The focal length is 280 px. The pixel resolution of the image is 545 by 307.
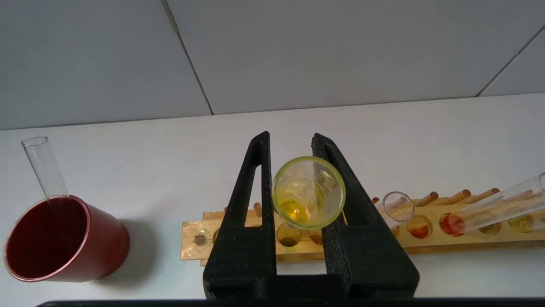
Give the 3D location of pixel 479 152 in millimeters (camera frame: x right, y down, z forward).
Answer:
(291, 1, 378)

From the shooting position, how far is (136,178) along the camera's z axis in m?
0.394

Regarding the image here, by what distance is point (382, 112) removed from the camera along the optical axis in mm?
418

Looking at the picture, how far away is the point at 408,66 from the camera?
0.355m

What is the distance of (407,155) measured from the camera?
1.254 ft

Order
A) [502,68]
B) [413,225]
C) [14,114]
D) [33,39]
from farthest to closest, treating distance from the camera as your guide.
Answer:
[14,114] → [502,68] → [33,39] → [413,225]

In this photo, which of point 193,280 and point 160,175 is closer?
point 193,280

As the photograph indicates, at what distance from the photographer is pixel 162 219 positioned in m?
0.363

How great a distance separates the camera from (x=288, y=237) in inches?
10.14

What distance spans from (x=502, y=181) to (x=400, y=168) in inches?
5.06

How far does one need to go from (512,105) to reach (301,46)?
345 mm

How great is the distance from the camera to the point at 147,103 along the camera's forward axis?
15.89 inches

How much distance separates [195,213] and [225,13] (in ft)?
0.801

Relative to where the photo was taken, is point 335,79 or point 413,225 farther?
point 335,79

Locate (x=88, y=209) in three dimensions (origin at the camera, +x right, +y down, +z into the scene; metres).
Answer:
(-0.185, 0.059, 0.278)

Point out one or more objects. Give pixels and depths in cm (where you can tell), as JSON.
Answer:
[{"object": "empty clear tube", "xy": [43, 166]}, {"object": "dark red cup", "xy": [64, 238], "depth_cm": 32.0}]

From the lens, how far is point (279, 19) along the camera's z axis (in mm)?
284

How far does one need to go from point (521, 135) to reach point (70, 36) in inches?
23.16
